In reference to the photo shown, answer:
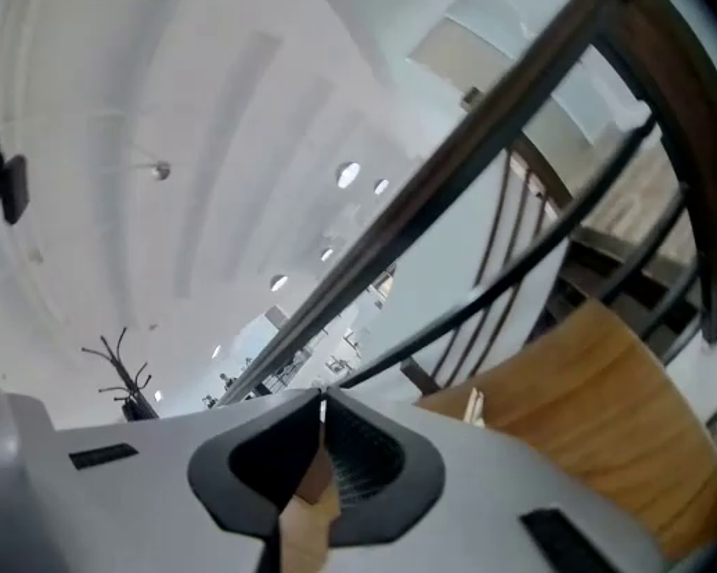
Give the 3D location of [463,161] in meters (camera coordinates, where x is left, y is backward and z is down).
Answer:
(-0.161, -0.276, -0.186)

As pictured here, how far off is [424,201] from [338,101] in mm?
4719

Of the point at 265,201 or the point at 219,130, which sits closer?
the point at 219,130

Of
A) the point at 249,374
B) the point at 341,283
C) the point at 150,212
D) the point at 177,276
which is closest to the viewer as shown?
the point at 341,283

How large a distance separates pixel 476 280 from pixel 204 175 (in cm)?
389.7

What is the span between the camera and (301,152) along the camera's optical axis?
3.842 metres

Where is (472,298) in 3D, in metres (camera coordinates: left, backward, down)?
(-0.220, -0.384, 0.022)

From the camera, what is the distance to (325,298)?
43.9 centimetres

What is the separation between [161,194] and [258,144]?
1792mm

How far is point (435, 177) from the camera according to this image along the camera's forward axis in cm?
29.6

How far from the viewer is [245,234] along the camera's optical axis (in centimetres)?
441.5

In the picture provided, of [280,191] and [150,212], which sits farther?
[280,191]

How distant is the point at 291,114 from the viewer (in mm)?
2916

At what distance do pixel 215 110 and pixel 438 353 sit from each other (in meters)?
4.069

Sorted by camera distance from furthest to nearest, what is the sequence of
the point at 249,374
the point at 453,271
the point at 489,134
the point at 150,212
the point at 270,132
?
the point at 270,132 → the point at 150,212 → the point at 453,271 → the point at 249,374 → the point at 489,134

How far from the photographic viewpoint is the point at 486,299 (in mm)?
373

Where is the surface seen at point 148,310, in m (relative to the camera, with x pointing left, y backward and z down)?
(4.589, -3.254, 0.551)

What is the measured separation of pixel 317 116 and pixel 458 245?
376.1 centimetres

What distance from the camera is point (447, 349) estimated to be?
206.2 cm

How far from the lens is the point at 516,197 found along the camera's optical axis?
1.412m

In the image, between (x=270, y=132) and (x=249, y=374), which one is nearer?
(x=249, y=374)

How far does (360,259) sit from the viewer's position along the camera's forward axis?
1.256ft

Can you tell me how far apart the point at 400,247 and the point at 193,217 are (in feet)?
13.423
